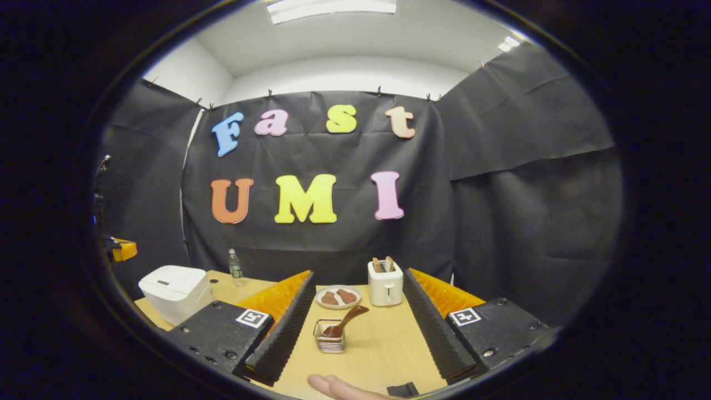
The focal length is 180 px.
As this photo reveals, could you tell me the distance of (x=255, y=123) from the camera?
93.0cm

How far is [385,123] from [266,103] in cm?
85.5

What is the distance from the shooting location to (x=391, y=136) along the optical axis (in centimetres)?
101.6

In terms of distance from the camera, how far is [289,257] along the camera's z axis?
889 millimetres

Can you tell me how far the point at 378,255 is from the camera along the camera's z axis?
3.130 ft

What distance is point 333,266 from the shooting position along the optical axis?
91.4 centimetres

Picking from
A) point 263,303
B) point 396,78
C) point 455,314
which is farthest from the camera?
point 396,78

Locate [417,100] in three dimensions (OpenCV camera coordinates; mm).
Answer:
(464, -878, 1065)

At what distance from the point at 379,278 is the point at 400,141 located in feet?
2.91

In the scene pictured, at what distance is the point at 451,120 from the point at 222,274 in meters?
1.80

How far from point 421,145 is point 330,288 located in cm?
103.7

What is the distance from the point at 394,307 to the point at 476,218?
66.0 centimetres

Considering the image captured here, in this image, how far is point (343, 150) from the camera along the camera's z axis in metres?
1.00

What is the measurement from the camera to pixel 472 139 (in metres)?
0.78

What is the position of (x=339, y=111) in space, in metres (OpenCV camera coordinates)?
(-0.105, -0.679, 1.014)

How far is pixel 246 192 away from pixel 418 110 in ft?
4.26

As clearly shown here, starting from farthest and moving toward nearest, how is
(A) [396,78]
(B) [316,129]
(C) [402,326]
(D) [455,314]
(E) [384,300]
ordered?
(A) [396,78]
(B) [316,129]
(E) [384,300]
(C) [402,326]
(D) [455,314]

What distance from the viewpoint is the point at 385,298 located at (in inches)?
22.17

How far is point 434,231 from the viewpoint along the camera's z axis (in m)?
0.97

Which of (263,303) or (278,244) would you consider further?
(278,244)

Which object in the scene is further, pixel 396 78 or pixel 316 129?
pixel 396 78

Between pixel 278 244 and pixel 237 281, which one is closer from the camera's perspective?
pixel 237 281

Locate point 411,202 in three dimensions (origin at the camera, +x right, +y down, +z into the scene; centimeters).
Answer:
(32.4, -0.8, 99.2)
